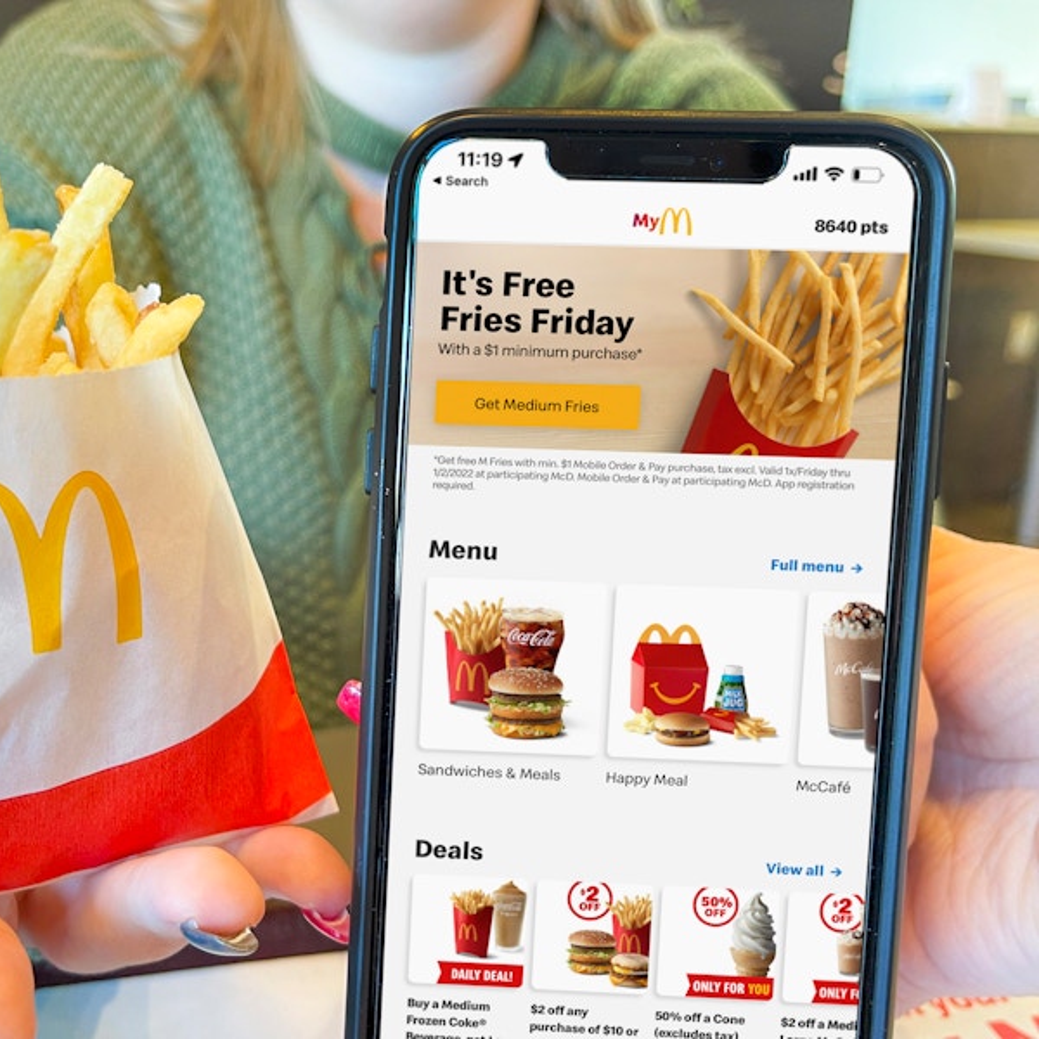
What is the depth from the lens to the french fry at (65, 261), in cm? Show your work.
Opposite edges: (114, 167), (7, 376)
Physical size across the view ≈ 3.3 cm
Size in the image = √((114 − 7)² + (376 − 167)²) = 235 px
Focal length ≈ 1480 px
Depth = focal length × physical size / size in the image = 1480 × 3.3 / 235 = 20.8 cm
